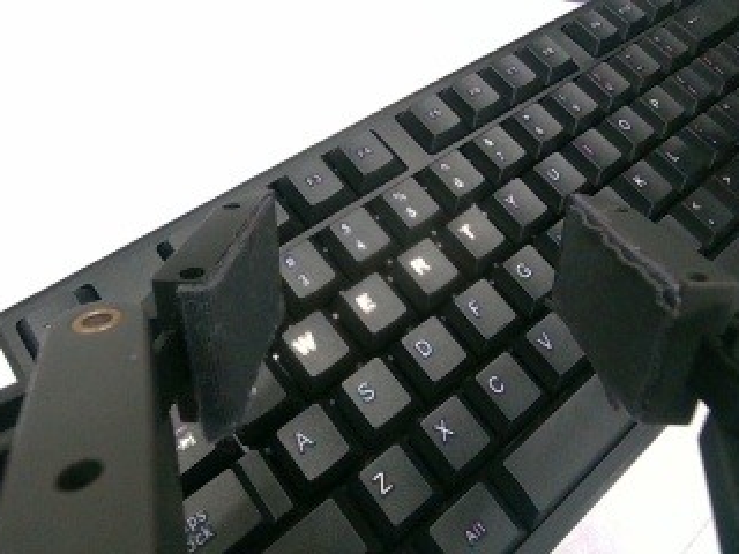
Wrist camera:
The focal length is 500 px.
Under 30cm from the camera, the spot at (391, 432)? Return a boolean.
True
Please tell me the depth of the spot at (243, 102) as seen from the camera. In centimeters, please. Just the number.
19
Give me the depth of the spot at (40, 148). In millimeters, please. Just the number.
169
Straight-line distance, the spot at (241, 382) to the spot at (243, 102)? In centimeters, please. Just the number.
13
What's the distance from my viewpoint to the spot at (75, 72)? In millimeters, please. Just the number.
185
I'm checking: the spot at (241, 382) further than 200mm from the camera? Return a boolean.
False
